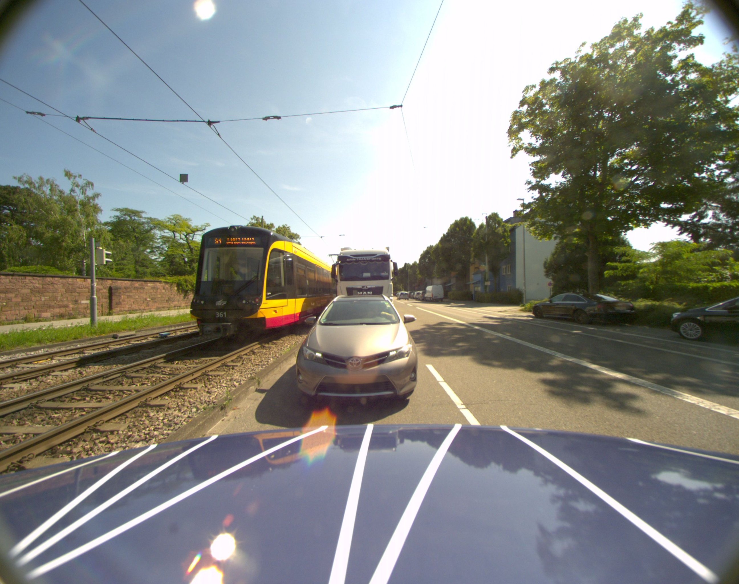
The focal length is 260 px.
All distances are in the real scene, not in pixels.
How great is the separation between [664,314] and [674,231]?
2097cm

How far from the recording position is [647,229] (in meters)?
14.4

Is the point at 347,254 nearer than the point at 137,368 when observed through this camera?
No

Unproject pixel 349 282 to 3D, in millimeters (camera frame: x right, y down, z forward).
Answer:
(-904, -520, 10948)

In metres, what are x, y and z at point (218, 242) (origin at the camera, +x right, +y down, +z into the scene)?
(-4.38, -1.51, 7.44)

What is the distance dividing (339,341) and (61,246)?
3746 centimetres

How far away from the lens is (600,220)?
43.1 ft

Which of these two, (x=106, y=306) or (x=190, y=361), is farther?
(x=106, y=306)

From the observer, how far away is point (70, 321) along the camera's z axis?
490 inches

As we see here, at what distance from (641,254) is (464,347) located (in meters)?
17.9

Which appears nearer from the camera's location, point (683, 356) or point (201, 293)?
point (201, 293)

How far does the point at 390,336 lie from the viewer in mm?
4093

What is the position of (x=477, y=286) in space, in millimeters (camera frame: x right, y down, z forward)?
(15597, -1206, 37962)

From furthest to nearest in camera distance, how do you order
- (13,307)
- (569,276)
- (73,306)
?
1. (569,276)
2. (73,306)
3. (13,307)

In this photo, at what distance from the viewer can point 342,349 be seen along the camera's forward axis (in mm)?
3485

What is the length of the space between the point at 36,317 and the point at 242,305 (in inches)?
488

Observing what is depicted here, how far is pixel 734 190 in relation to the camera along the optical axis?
20881 mm

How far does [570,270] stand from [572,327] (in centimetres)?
1181

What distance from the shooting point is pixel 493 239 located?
30.7m

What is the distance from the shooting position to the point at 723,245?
23233mm

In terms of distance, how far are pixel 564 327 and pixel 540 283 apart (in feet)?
77.4

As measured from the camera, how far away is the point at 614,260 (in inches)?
746

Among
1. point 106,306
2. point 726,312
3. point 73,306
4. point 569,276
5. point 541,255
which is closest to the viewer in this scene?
point 726,312
